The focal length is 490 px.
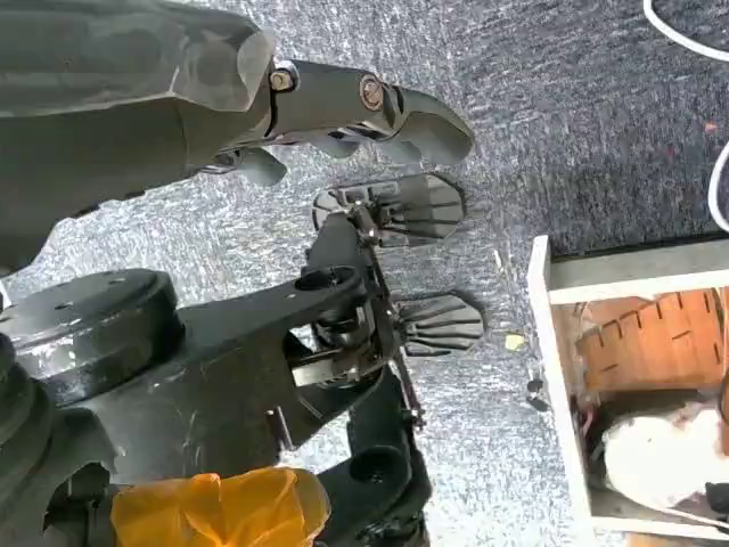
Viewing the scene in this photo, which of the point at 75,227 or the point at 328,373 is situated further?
the point at 75,227

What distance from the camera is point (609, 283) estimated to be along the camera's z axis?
1.747 feet

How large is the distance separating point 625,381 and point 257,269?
1.995ft

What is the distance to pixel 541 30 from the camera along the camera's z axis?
0.573m

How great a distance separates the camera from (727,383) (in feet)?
1.856

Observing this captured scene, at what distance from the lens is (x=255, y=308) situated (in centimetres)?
32.7

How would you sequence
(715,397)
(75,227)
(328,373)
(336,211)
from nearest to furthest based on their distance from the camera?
(328,373) < (715,397) < (336,211) < (75,227)

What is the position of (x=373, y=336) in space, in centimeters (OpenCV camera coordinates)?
(0.6, 4.6, 35.3)

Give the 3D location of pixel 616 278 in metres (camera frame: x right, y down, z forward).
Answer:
(0.274, 0.006, 0.540)

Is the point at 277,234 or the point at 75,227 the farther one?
the point at 75,227

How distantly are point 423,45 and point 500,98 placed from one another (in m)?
0.122

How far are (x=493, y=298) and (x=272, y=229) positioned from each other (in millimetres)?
386

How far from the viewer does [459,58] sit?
0.621m

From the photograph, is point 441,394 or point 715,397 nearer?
point 715,397

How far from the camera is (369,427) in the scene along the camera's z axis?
0.474 metres

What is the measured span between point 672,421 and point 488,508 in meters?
0.410

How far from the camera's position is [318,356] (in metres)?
0.327

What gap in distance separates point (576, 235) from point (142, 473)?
57.2cm

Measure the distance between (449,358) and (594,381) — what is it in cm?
21.2

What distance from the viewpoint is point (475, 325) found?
742 millimetres

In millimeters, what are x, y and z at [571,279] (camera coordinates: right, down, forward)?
(237, 7, 569)

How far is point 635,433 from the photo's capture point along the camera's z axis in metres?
0.607

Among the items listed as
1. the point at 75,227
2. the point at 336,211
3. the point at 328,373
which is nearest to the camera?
the point at 328,373
